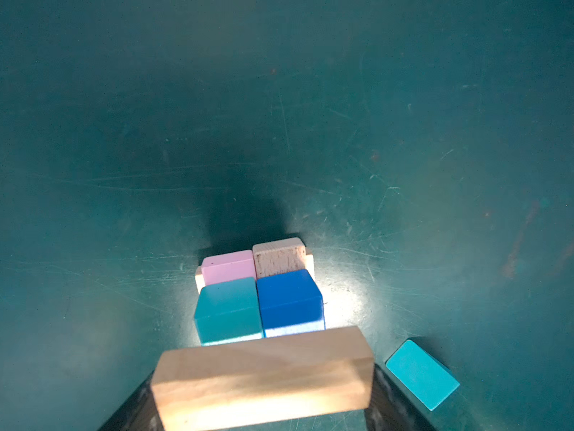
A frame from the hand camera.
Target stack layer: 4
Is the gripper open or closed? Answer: Partly open, holding a block
Tell me the distance between the camera and point 270,382. (in mm) A rough figure will do. Spell it out. Answer: Seventy-five millimetres
Find the distance between point 30,183 and the camera. (in mm) A rough figure will do. Spell it out. Answer: One hundred twenty-nine millimetres
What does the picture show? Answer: A gripper holds a long wooden block near a cluster of colored blocks on a dark green surface, with another block lying off to the side.
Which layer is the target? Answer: The target is layer 4.
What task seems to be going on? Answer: Stacking wooden blocks
Tell me how far into the scene point 159,379 sits, measured from the camera. (in mm) A rough figure will do. Spell it out. Answer: Seventy-one millimetres
Between point 247,313 and the tan bar at 262,381, what's closest to the camera? Answer: The tan bar at 262,381
